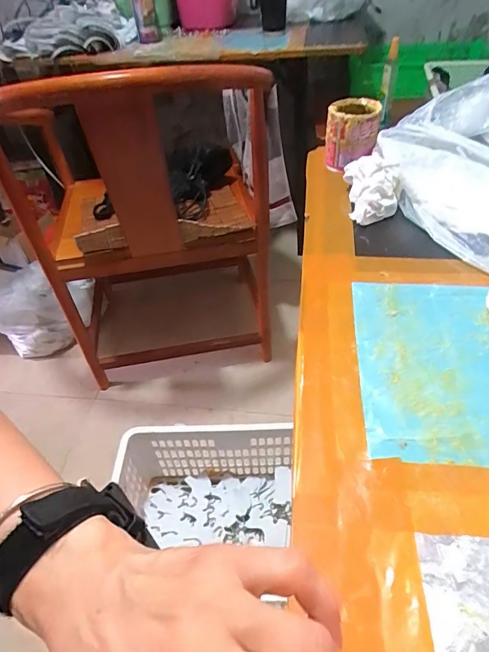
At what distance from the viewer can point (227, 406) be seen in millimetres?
1175

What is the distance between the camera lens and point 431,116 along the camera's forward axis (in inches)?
19.27

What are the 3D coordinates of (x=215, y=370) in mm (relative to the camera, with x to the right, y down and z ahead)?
(-89, 137, 1277)

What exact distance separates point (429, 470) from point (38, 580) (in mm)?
220

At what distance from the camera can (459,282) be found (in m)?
0.37

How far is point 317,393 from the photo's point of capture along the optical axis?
30.0 cm

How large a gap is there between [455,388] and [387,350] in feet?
0.18

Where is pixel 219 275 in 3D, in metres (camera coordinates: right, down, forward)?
(-0.096, -0.193, 1.596)

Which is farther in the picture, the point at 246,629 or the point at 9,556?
the point at 9,556

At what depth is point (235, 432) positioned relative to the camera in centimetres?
87.2

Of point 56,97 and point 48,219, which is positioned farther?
point 48,219

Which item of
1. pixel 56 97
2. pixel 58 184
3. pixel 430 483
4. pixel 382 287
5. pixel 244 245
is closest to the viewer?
pixel 430 483

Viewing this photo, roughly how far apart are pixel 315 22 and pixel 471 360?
132.5 cm

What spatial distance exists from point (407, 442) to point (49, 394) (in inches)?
48.89

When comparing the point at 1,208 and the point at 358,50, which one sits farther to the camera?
the point at 1,208

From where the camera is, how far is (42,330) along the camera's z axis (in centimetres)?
131.8

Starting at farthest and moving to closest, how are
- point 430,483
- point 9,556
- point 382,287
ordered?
point 382,287, point 430,483, point 9,556

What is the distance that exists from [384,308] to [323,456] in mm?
152

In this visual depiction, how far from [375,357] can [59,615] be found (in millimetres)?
251

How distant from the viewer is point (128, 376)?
1259 millimetres

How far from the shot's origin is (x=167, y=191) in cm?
122.2

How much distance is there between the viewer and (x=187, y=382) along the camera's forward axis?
123.5 cm

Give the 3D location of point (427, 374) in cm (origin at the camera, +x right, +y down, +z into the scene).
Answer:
(13.5, 3.6, 30.5)
